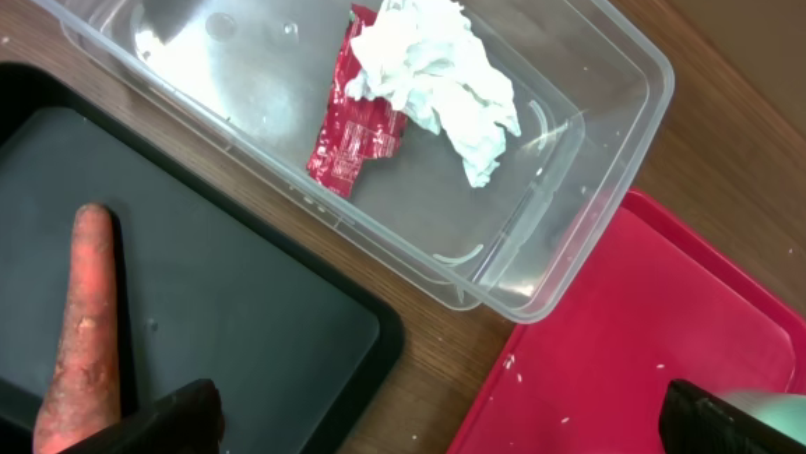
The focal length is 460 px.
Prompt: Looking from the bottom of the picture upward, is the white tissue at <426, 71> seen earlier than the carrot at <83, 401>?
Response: no

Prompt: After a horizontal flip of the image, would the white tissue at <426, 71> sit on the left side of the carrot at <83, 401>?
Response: yes

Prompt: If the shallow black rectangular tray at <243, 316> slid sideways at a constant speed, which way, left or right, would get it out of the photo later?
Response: right

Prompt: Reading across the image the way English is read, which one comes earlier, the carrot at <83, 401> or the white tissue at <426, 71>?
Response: the carrot

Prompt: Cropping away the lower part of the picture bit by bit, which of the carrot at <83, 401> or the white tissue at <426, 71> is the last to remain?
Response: the white tissue

